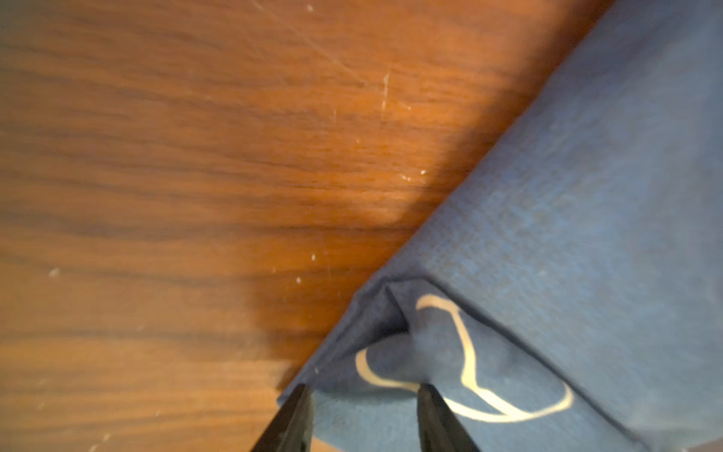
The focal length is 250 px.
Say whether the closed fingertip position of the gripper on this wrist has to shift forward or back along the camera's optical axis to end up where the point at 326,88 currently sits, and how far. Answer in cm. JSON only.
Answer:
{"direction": "back", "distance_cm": 1.8}

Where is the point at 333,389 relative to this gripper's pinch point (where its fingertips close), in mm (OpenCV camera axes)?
(-10, 5, 1)

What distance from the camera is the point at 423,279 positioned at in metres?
0.092

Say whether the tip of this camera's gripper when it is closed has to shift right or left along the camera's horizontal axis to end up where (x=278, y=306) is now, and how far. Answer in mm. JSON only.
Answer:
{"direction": "left", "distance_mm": 32}

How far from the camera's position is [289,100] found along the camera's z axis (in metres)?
0.076

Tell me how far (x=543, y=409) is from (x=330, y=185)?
4.91 inches

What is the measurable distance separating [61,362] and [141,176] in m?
0.070

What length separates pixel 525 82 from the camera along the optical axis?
84 millimetres

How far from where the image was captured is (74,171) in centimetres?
7.2

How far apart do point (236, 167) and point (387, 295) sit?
6.5cm

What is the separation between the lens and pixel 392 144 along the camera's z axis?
0.085m

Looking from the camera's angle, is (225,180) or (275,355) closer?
(225,180)

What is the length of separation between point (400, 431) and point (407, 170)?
10.3 centimetres

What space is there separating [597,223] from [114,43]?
0.475 feet

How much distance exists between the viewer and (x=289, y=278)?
0.308ft

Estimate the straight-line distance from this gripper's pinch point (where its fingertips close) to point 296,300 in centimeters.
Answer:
3.7

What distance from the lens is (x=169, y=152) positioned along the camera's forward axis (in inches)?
2.94

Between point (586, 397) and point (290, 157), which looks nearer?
point (290, 157)

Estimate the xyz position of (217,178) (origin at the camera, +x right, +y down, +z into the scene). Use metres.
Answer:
(-0.045, -0.017, 0.079)

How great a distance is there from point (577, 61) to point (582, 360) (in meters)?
0.101

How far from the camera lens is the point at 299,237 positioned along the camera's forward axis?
0.090m

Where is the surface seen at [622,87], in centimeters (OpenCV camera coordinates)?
(7.4, -3.9, 7.2)

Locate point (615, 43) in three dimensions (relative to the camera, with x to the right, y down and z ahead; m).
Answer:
(0.072, -0.051, 0.072)

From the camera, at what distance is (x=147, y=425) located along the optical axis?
4.01 inches

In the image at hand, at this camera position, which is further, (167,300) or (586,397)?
(586,397)
